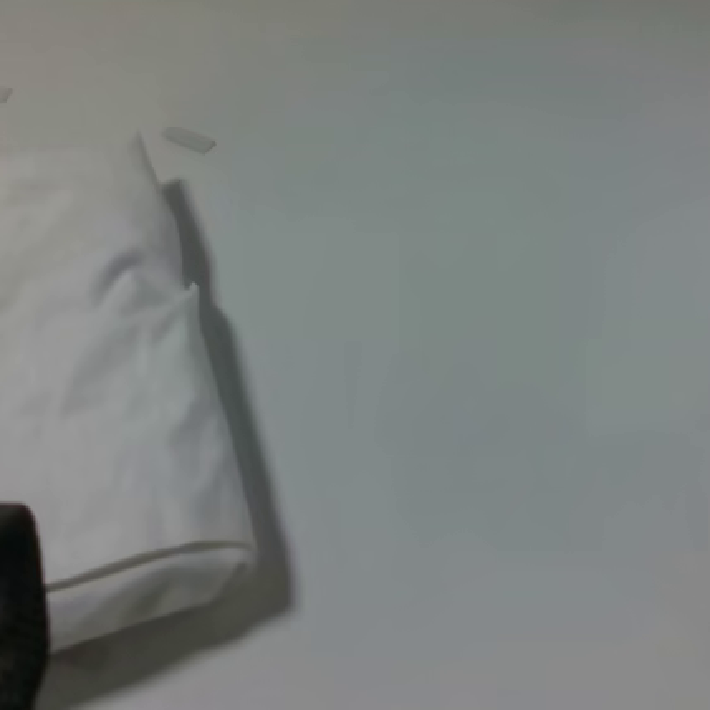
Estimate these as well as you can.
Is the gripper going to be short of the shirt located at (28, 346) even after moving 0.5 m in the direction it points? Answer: nope
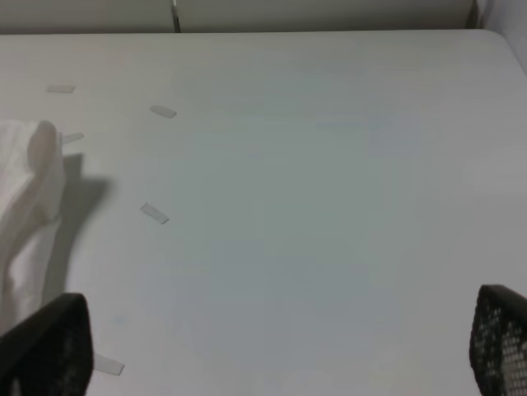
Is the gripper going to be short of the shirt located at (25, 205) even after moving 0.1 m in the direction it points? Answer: yep
